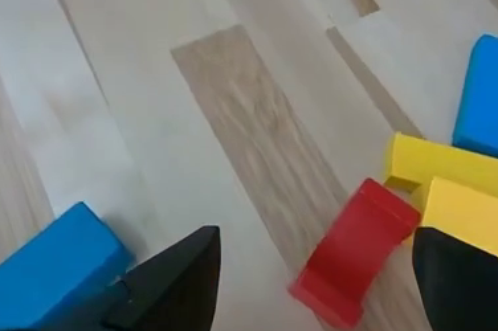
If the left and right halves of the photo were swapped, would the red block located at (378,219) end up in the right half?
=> no
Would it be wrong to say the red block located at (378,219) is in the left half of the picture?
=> yes
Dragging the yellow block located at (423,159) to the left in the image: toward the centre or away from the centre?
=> toward the centre
